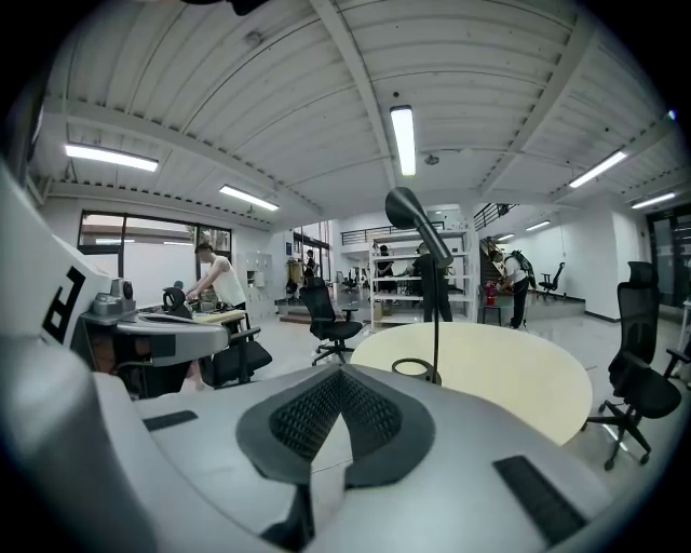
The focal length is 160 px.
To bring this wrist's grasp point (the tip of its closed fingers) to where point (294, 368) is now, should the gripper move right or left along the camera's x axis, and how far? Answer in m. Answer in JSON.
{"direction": "left", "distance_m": 0.599}

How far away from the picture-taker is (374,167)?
7.943 feet

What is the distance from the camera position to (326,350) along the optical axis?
241.1 centimetres

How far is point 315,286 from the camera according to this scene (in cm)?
228.5

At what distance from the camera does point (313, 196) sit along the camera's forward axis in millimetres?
3380

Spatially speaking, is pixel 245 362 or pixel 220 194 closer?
pixel 245 362

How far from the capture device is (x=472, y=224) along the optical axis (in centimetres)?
259.8

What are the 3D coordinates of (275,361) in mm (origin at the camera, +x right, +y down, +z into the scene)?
(-934, 1094, 2133)

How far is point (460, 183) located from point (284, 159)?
3.366 m

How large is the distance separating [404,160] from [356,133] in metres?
0.702

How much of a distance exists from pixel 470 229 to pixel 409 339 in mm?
3068

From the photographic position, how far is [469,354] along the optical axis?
599 millimetres

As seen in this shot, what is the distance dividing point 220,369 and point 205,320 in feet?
1.966

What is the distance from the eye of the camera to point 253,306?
400.9 centimetres

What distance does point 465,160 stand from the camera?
1.916m

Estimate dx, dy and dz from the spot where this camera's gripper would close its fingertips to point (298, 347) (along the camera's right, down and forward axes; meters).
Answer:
(-0.707, 0.993, 2.496)

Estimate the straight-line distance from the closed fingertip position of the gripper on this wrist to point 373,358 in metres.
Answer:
0.652

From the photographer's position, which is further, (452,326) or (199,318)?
(199,318)

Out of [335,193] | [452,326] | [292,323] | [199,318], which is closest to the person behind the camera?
[452,326]

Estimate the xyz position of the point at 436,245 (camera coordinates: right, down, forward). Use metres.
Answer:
(0.247, -0.101, 0.383)

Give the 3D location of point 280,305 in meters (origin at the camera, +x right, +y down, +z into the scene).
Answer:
(-1.988, 0.662, 5.136)

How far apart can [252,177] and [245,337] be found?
2.449m

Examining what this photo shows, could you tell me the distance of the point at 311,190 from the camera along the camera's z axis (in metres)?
3.131

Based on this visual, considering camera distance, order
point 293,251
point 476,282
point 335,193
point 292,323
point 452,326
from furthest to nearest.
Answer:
point 293,251 > point 292,323 > point 335,193 > point 476,282 > point 452,326

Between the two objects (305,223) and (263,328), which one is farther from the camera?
(305,223)

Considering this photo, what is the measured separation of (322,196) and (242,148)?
2003 mm

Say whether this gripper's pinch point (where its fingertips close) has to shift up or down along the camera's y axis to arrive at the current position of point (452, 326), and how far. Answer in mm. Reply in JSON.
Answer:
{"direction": "down", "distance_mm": 231}
